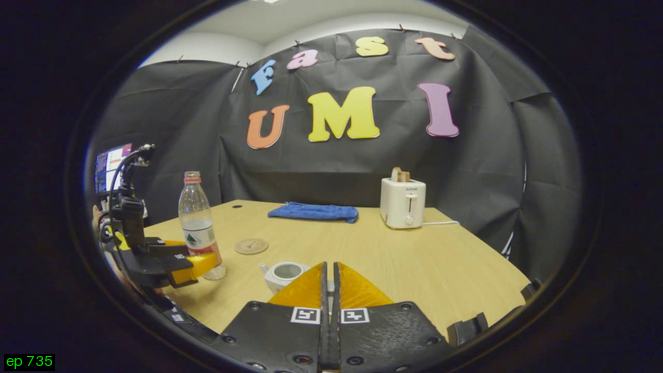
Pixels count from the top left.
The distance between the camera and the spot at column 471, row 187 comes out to 53.3 centimetres.
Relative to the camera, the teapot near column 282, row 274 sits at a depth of 19.8 centimetres.
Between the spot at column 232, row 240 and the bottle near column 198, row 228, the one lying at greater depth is the spot at column 232, row 240.
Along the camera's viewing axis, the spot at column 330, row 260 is 32.3 centimetres out.
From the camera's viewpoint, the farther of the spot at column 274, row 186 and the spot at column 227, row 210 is the spot at column 274, row 186.
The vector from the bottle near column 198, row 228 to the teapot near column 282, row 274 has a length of 15.8 centimetres.
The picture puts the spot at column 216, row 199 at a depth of 101.7 centimetres.
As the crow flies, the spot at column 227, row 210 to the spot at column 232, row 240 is 41.8 centimetres.
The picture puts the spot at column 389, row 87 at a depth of 61.6 centimetres.
